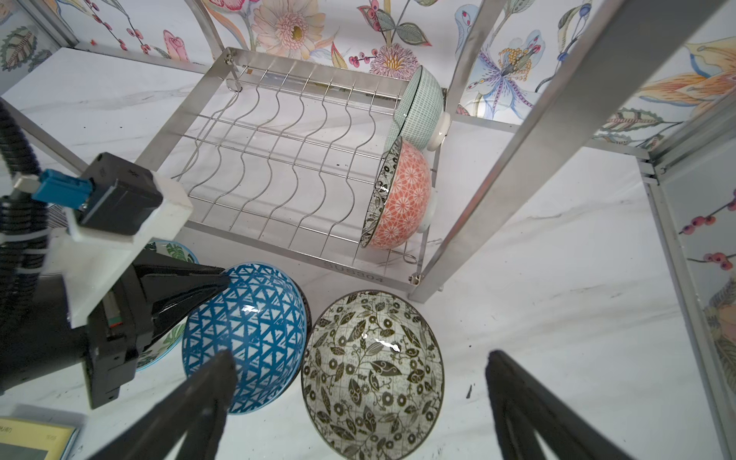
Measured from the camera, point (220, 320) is 25.1cm away.
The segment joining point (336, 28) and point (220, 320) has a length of 43.7cm.
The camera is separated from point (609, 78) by 7.5cm.
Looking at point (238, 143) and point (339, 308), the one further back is point (238, 143).
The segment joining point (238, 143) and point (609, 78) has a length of 44.3cm.
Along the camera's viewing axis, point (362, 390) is 24.4cm out.
